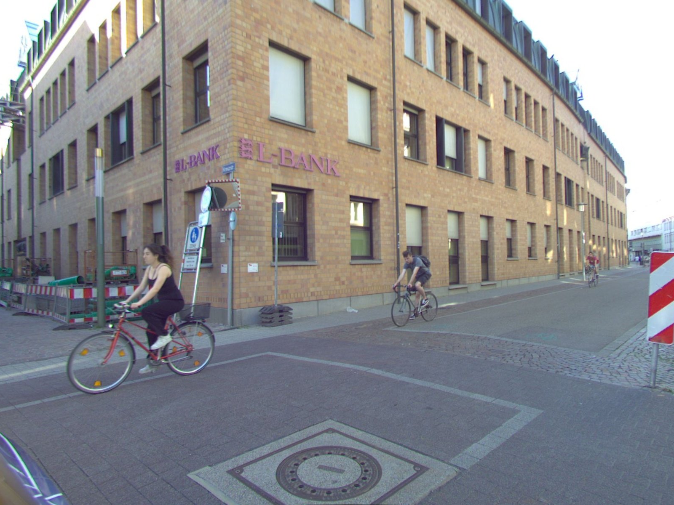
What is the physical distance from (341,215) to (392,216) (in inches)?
102

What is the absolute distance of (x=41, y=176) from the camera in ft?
82.2

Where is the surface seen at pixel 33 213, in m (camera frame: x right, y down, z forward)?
(-17.89, -2.27, 25.56)

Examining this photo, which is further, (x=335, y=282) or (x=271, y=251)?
(x=335, y=282)

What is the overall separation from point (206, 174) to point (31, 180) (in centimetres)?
2252

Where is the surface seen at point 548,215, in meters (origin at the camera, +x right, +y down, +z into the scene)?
(13.65, -2.34, 26.58)

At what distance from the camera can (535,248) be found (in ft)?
81.8

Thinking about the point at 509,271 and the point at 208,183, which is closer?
the point at 208,183

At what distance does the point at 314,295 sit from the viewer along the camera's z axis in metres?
12.0

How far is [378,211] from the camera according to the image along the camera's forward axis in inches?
561

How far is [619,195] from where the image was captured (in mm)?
55100

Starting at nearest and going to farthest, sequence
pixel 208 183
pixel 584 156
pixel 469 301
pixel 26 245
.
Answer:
pixel 208 183
pixel 469 301
pixel 26 245
pixel 584 156

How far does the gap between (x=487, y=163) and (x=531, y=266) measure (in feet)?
23.3

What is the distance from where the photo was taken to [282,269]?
11218mm

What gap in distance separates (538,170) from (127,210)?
74.2 feet

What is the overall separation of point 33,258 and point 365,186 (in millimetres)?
22090

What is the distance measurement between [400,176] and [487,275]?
339 inches

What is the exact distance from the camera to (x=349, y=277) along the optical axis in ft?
42.7

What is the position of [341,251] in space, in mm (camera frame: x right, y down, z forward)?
(141, -23, 12776)

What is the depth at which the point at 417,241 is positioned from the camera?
16286 millimetres

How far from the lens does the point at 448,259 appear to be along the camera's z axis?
17323mm

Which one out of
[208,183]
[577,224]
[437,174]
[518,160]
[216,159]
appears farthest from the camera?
[577,224]
